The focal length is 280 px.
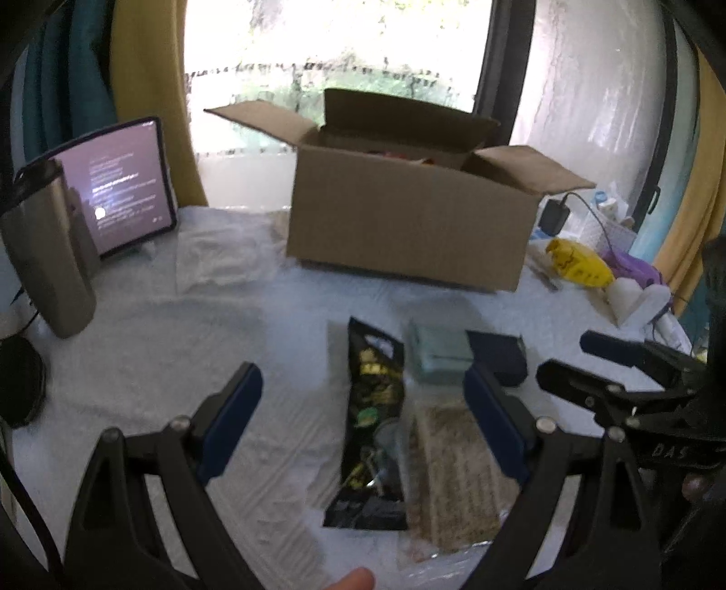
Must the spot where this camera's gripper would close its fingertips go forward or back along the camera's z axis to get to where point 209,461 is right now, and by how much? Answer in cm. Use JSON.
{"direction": "back", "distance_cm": 6.9}

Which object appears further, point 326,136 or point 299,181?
point 326,136

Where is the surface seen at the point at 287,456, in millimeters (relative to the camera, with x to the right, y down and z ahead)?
(-45, 103, 149)

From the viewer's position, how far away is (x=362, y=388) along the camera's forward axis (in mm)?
166

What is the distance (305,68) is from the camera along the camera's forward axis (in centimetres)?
127.2

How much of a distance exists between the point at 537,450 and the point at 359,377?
4.89 inches

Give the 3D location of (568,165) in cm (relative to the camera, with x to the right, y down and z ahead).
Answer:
(51.2, -31.5, 48.6)

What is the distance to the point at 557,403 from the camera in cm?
19.8

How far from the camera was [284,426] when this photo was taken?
0.541ft

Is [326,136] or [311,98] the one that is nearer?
[326,136]

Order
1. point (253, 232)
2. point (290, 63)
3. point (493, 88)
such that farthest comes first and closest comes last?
1. point (290, 63)
2. point (493, 88)
3. point (253, 232)

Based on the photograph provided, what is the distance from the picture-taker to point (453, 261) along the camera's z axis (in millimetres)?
272

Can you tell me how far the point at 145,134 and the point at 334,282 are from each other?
0.325 m

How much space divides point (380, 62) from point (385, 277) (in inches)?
68.14

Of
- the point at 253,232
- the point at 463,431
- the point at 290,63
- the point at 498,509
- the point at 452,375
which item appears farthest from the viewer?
the point at 290,63

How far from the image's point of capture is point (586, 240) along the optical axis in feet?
1.415

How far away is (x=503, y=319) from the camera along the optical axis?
28.1cm

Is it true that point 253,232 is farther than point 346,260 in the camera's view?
Yes

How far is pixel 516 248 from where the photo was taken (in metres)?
0.269

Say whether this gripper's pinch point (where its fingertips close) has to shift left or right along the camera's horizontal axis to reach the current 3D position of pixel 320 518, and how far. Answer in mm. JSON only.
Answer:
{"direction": "left", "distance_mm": 23}

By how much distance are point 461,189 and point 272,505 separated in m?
0.294

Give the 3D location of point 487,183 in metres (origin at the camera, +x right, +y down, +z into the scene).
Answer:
(0.126, -0.110, 0.240)

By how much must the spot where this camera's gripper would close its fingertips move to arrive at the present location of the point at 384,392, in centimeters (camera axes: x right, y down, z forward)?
(1.5, 2.6, 3.4)

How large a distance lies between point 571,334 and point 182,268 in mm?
470

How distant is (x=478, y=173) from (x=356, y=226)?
0.285 m

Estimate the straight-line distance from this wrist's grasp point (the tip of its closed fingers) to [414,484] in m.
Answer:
0.089

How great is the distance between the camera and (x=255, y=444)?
0.151 metres
